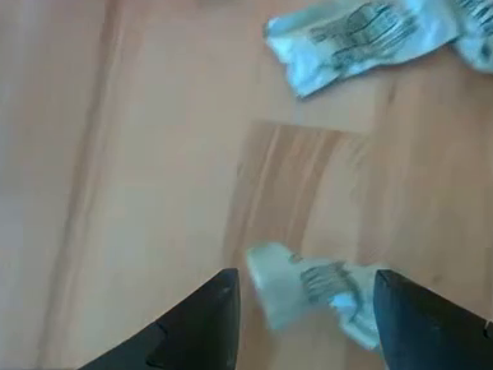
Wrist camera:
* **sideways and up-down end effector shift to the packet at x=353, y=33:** Right: 2 cm / up: 7 cm.
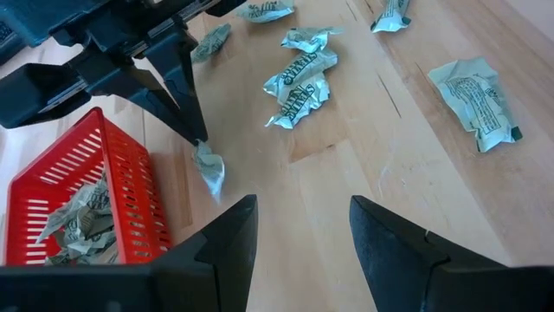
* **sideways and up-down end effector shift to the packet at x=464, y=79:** Right: 9 cm / up: 4 cm.
